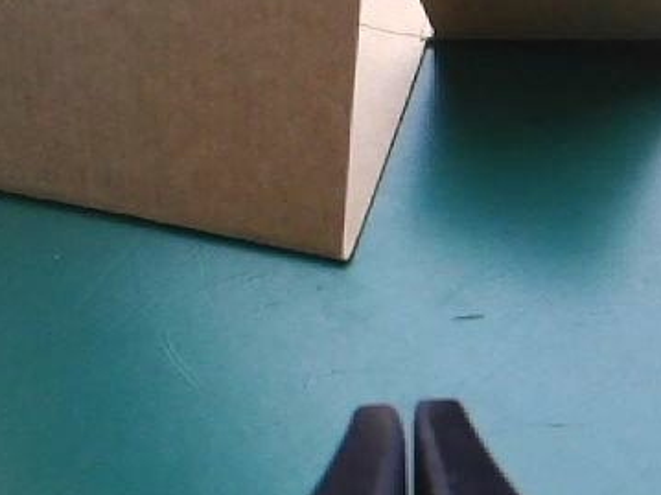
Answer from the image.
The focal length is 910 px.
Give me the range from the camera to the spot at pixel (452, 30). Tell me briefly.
Looks like 336 mm.
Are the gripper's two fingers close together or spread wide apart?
They are close together, with only a narrow gap between them.
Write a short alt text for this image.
Gripper's view of brown cardboard on a green surface.
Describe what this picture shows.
Brown cardboard stands on a scuffed green surface, with the tips of two dark gripper fingers at the bottom edge.
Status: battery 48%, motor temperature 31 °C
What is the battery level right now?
The battery is at 48%.
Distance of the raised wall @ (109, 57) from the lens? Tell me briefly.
About 281 mm from the camera.
